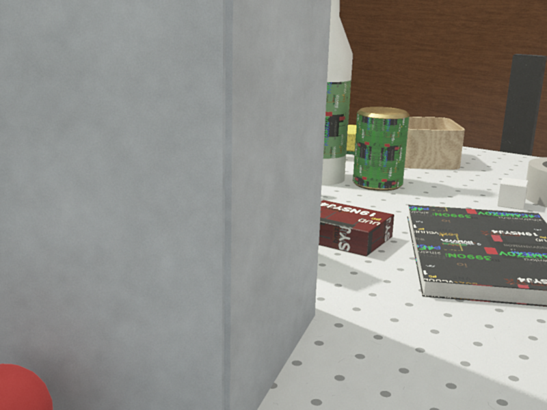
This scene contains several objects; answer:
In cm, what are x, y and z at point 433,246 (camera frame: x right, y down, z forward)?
(16.7, 4.3, 68.3)

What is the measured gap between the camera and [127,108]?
34.2 cm

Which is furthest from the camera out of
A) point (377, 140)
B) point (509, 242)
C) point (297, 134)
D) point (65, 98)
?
point (377, 140)

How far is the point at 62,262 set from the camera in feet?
1.267

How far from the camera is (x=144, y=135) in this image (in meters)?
0.344

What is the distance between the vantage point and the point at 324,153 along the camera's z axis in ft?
3.076

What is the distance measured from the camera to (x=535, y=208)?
87.2 centimetres

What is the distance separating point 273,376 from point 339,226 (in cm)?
26.8

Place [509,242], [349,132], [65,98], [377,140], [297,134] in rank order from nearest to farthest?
1. [65,98]
2. [297,134]
3. [509,242]
4. [377,140]
5. [349,132]

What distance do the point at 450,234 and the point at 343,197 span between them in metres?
0.209

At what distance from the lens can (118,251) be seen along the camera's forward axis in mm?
371

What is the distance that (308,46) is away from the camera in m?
0.441

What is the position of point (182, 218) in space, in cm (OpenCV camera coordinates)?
(-4.9, 0.7, 35.0)

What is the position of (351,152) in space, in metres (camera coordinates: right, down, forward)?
(0.136, -0.092, 1.140)

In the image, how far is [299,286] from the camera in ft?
1.644

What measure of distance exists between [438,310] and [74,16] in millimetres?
397

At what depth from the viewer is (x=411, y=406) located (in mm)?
441

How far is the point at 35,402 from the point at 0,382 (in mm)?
22

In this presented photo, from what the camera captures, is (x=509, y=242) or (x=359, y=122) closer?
(x=509, y=242)

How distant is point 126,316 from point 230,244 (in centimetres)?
8.4

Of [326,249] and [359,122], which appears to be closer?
[326,249]

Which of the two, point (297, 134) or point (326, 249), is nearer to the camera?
point (297, 134)

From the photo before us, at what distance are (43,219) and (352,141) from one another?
808 mm
